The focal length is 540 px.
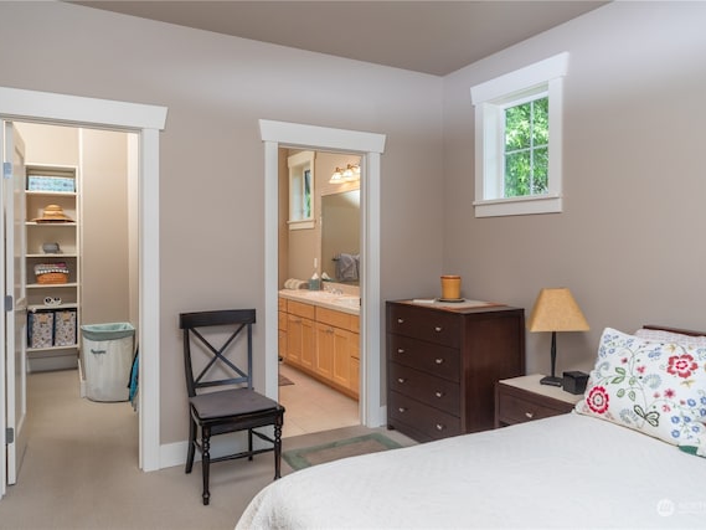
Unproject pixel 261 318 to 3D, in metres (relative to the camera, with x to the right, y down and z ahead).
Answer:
(-0.59, 0.34, 3.49)

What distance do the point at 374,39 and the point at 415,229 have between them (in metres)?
1.38

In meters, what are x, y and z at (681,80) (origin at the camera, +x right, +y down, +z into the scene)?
(1.57, -0.88, 2.58)

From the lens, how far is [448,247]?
4147mm

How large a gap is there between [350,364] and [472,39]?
2595 mm

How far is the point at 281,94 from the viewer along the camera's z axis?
352 cm

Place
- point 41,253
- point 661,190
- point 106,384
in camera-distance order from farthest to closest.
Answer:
point 41,253 > point 106,384 > point 661,190

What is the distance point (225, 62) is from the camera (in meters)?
3.35

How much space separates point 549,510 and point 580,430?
76 centimetres

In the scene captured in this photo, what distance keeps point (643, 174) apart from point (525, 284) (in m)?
0.99

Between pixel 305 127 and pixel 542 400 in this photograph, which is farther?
pixel 305 127

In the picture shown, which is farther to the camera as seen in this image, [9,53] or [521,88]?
[521,88]

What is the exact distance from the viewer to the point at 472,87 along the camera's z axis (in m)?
3.85

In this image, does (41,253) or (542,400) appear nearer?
(542,400)

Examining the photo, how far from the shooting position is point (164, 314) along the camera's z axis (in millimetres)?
3203

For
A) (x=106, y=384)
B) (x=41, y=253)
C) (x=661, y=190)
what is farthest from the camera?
(x=41, y=253)

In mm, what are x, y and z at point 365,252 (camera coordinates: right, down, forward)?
(90, -90, 3920)

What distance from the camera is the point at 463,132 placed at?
13.0 feet

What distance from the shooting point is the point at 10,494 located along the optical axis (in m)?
2.83

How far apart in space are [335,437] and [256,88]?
238cm

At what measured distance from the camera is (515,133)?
3697 mm

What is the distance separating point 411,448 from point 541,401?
1.07 metres

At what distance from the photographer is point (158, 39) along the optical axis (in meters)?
3.15
